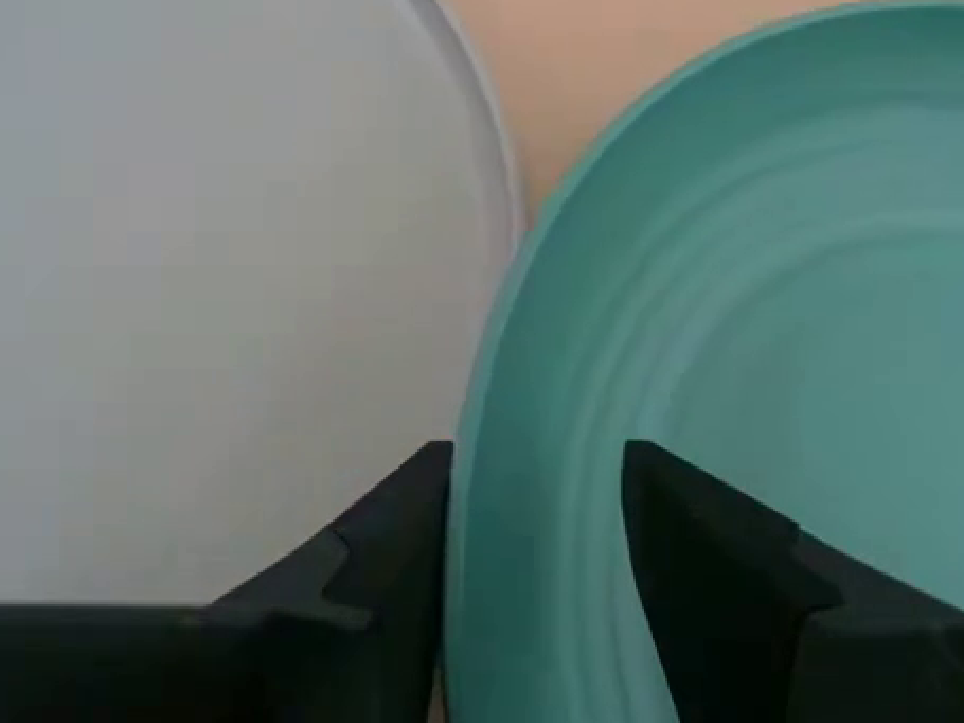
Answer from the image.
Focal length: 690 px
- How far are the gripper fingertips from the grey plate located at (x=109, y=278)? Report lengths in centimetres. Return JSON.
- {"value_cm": 9.1}
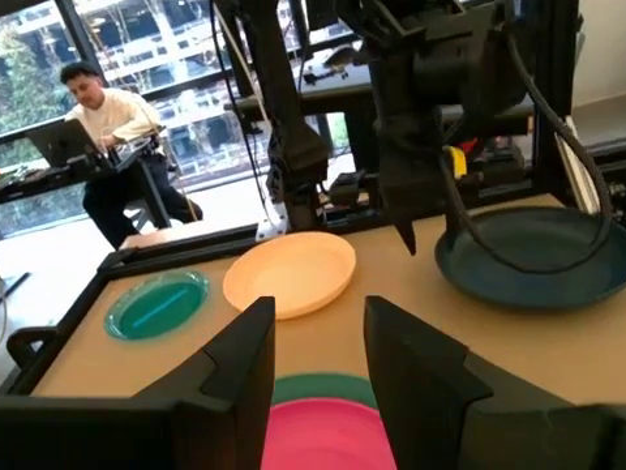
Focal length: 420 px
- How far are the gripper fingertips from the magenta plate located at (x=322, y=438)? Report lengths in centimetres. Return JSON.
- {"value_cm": 28.7}
